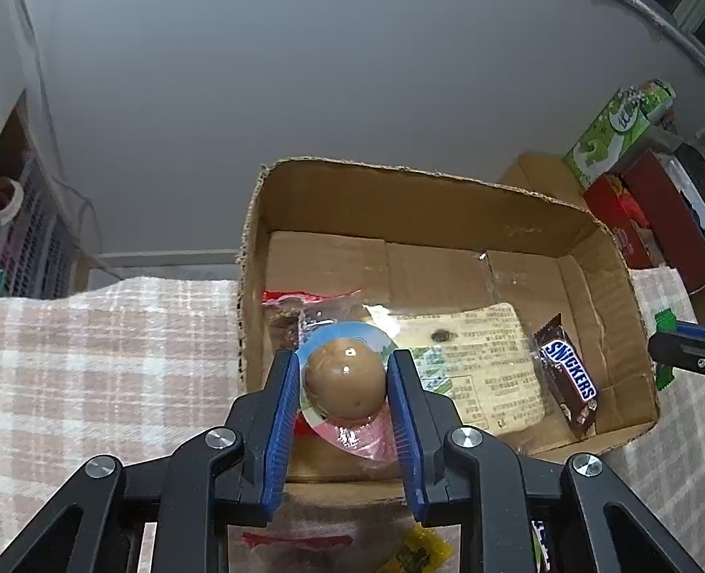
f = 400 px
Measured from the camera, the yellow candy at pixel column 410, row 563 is 18.1 cm away.
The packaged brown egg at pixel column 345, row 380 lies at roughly 11.9 cm from the camera.
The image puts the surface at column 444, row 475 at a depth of 7.6 cm.
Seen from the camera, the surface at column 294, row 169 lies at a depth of 21.2 cm.
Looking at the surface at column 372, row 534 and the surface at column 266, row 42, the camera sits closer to the surface at column 372, row 534.
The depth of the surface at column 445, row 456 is 8.0 cm.
